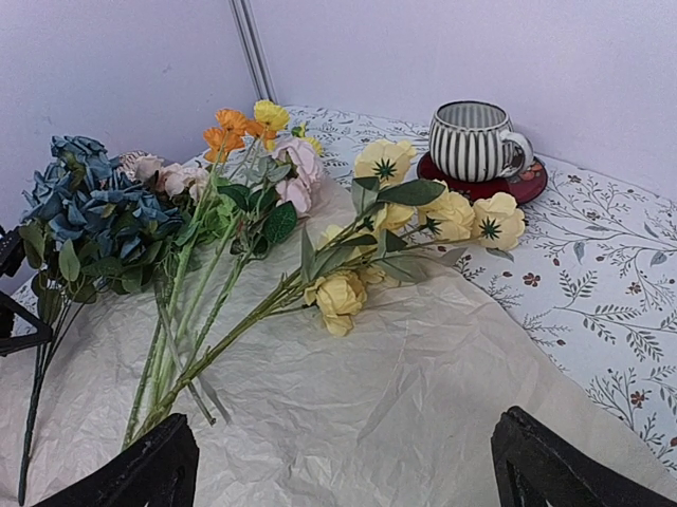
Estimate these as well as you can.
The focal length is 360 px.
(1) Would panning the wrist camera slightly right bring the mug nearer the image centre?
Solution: Yes
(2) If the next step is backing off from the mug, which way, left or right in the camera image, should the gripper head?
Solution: Left
